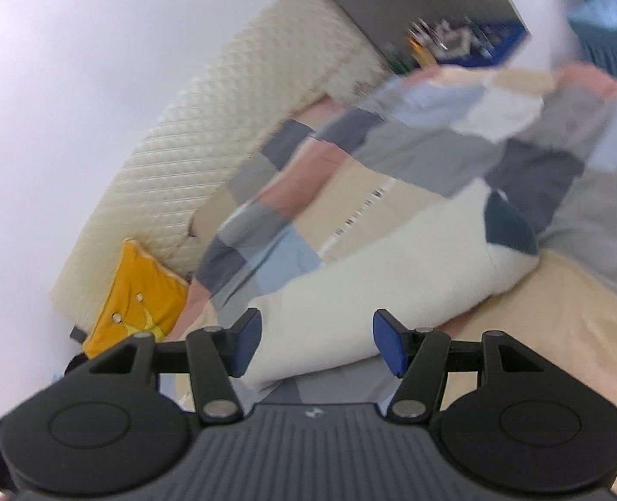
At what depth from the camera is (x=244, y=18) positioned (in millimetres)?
983

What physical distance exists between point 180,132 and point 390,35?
92.3 centimetres

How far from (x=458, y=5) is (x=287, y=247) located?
1202mm

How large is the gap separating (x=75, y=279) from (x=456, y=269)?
146.3 cm

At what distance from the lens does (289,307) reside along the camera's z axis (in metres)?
0.53

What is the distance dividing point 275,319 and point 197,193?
772 millimetres

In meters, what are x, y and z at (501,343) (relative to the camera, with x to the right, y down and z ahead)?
(0.055, 0.027, 0.078)

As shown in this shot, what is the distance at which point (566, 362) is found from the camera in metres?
0.23

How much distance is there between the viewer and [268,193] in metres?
0.88

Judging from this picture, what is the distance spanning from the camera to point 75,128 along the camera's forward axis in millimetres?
987

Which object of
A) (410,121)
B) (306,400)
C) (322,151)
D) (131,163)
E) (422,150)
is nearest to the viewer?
(306,400)

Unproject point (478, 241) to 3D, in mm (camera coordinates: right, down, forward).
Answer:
(185, -8, 315)

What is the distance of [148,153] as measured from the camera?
3.462ft

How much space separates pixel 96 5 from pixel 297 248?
4.204 ft

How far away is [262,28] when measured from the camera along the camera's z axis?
0.96 meters

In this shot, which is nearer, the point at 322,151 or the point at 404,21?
the point at 322,151

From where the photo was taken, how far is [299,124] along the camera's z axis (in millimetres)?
1042

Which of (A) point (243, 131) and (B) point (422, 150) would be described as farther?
(A) point (243, 131)

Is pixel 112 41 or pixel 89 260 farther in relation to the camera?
pixel 89 260

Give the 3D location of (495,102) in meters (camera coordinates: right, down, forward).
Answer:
(0.382, -0.300, 0.524)

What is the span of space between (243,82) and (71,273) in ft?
3.56

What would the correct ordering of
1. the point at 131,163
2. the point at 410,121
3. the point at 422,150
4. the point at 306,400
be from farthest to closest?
the point at 131,163
the point at 410,121
the point at 422,150
the point at 306,400

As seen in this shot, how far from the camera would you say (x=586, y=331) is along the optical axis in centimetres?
22.6
